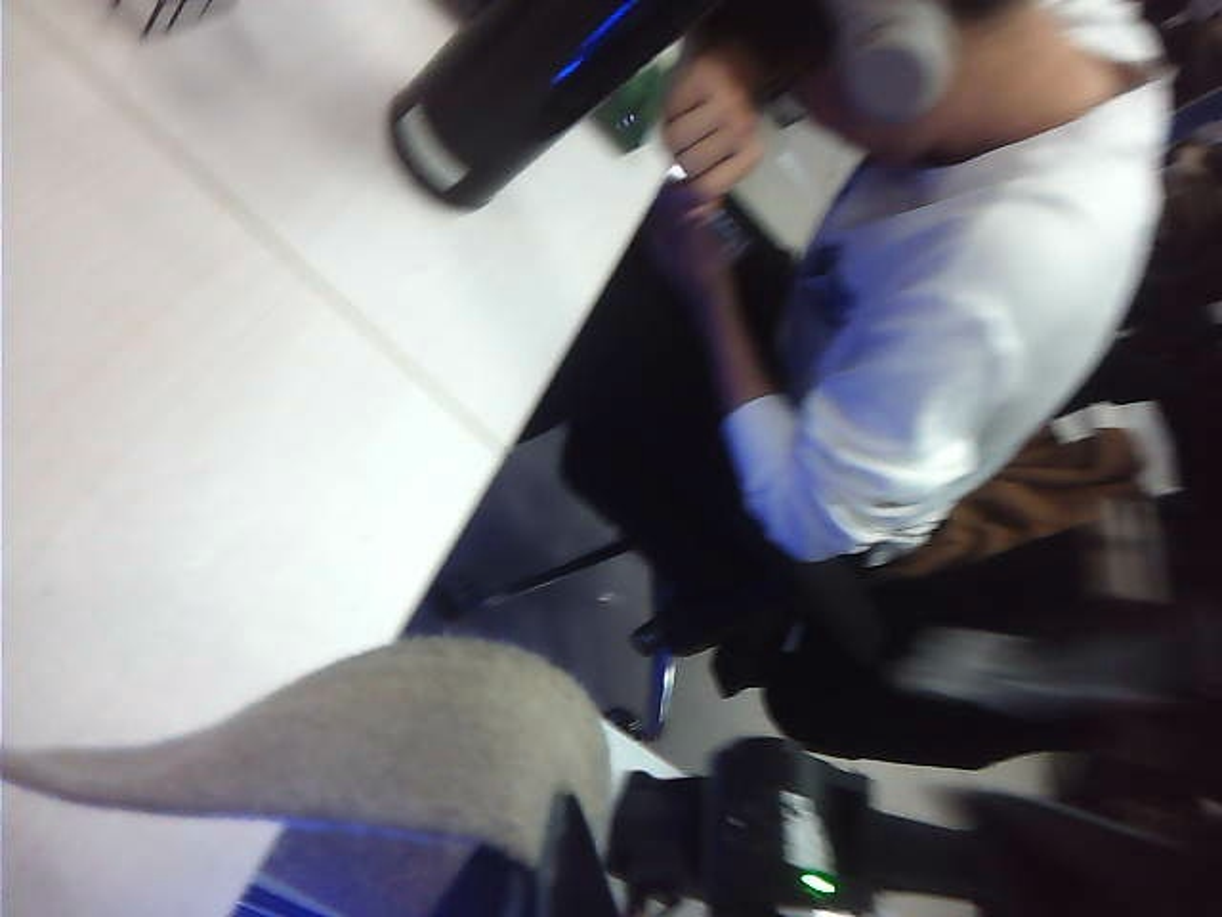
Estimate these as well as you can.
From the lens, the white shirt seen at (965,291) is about 25.6 inches away.
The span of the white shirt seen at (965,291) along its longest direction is 17.0 inches.
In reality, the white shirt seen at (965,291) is 10.9 inches wide.
